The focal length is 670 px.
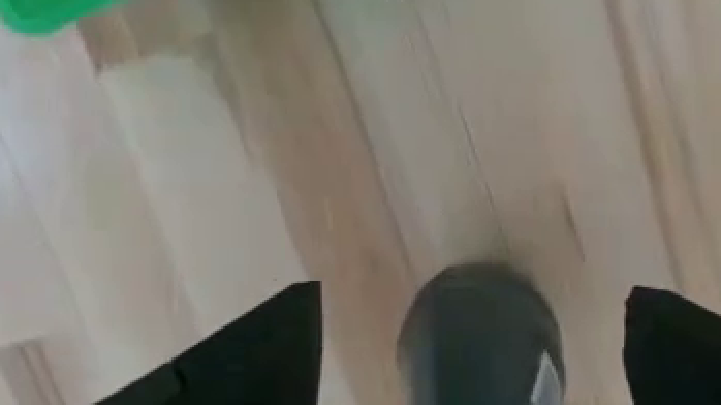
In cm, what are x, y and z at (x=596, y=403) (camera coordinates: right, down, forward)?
(7.6, 6.5, 21.0)

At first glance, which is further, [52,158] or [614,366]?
[52,158]

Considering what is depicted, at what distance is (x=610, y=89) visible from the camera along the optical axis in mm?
187

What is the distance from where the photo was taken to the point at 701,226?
0.622 ft

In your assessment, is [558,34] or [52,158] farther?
[52,158]

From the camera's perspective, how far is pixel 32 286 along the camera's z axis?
24.9 centimetres

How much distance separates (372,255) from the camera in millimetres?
216

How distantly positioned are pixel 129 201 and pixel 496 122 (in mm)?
126

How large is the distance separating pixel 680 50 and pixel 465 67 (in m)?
0.06

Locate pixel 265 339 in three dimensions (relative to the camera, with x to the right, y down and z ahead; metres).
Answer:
(-0.011, 0.017, 0.083)

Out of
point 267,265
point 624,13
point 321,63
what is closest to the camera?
point 624,13

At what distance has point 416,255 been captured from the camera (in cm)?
21.3

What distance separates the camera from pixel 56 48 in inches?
8.81

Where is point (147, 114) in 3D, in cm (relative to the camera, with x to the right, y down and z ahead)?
(-6.9, -2.9, 22.2)

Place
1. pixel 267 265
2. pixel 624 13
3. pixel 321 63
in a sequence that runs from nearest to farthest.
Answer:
pixel 624 13
pixel 321 63
pixel 267 265

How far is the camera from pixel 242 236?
225 millimetres

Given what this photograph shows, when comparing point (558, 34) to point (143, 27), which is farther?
point (143, 27)

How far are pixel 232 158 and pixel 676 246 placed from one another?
14.1 cm

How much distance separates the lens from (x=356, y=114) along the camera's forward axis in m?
0.21

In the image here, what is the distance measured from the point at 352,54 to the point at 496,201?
0.06 metres

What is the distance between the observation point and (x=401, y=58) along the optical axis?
0.652ft
